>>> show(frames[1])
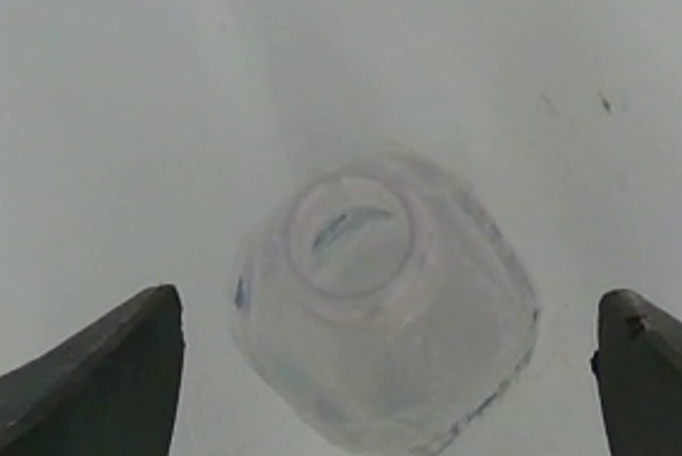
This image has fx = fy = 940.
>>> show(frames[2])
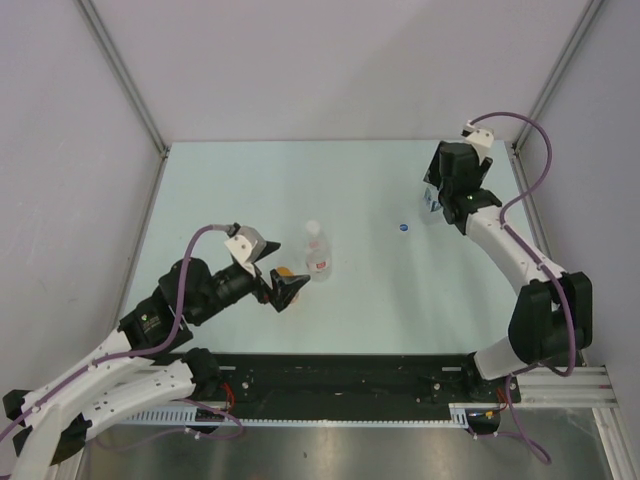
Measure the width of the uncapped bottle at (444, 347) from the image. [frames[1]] Approx. 10.8 centimeters
